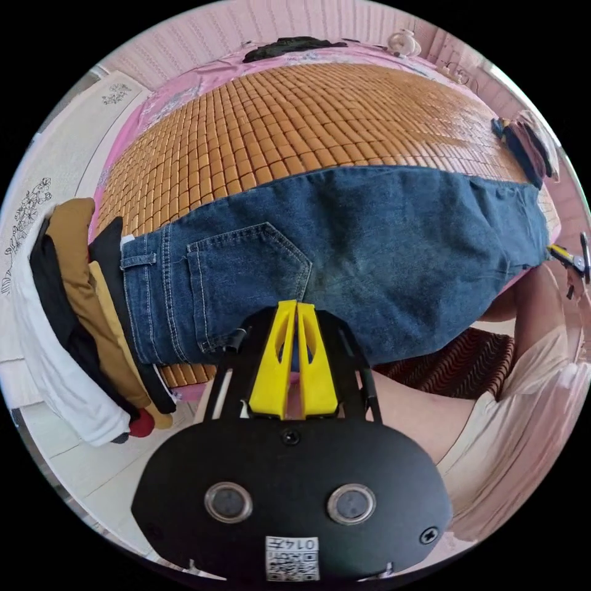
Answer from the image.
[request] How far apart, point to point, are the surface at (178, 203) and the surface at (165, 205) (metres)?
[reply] 0.034 meters
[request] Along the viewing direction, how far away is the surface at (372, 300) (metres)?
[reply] 0.179 meters
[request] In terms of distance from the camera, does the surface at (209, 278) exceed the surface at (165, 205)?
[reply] no
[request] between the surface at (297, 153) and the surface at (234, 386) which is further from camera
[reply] the surface at (297, 153)
